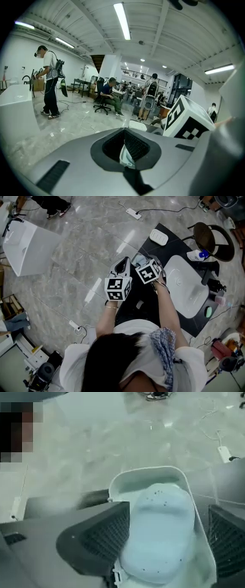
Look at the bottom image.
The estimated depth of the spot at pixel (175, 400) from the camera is 123.1 cm.
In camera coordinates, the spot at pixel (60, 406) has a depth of 124.0 cm.
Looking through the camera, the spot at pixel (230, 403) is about 97.5 cm away.
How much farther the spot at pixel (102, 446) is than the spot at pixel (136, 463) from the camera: 17.4 cm.
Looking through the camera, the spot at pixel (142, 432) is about 115.6 cm away.
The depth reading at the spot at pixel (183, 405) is 116.9 cm.
